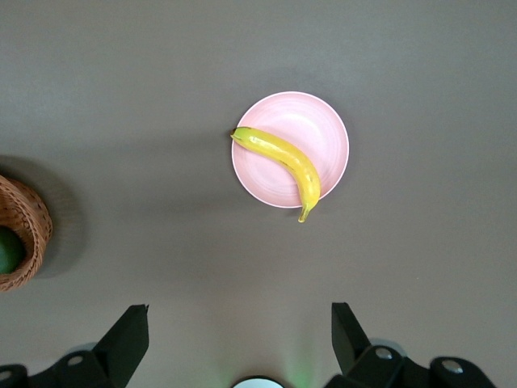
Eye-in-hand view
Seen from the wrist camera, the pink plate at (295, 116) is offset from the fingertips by 7.3 centimeters right.
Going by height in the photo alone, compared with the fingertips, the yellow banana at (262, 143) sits higher.
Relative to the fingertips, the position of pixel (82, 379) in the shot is lower.
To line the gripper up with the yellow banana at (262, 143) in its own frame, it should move 1.8 centimeters right and 10.3 centimeters up.
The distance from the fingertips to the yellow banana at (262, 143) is 36.5 centimeters.
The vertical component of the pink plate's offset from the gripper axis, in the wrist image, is 14.8 centimeters up.
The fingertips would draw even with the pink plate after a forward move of 37.9 centimeters.
